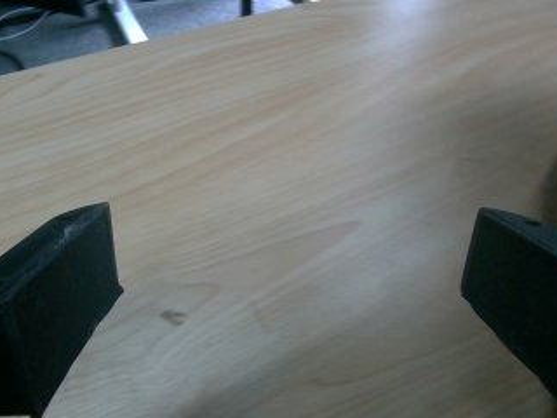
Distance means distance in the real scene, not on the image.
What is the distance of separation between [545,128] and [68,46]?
1.590 metres

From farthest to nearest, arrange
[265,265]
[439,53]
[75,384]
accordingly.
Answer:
[439,53]
[265,265]
[75,384]

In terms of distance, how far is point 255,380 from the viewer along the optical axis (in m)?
0.137

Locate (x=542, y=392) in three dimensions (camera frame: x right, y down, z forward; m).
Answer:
(0.095, 0.066, 0.141)

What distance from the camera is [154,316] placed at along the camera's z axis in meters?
0.149

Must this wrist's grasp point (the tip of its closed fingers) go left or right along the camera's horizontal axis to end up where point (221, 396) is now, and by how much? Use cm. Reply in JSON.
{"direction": "left", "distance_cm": 2.2}

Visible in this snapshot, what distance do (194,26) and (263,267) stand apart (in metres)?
1.510

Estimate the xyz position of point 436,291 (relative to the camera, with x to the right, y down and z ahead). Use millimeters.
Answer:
(66, 35, 162)

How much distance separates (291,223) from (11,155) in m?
0.157

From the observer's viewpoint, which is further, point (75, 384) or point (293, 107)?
point (293, 107)

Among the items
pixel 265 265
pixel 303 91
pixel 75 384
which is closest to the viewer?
pixel 75 384

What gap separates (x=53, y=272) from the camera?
0.225 ft

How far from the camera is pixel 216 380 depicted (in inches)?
5.38

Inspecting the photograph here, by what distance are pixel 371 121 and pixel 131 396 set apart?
0.185 m

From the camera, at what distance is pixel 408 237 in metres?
0.178

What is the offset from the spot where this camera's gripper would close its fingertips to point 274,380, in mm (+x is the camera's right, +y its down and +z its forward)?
(-4, 55, 24)

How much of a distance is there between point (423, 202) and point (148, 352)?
0.142m

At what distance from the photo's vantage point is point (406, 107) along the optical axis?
234 mm

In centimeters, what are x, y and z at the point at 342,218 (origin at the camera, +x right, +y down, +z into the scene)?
(3.0, 0.5, 18.2)

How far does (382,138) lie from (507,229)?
0.139 m

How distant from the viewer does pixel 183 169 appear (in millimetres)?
196

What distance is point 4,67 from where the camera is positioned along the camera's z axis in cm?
128.1

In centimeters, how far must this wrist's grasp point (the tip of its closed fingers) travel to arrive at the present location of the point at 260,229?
6.3

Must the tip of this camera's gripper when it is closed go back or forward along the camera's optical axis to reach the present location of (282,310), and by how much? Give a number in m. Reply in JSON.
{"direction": "forward", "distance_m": 0.040}

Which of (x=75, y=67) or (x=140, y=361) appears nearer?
(x=140, y=361)

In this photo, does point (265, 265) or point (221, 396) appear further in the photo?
point (265, 265)

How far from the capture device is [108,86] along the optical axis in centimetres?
23.5
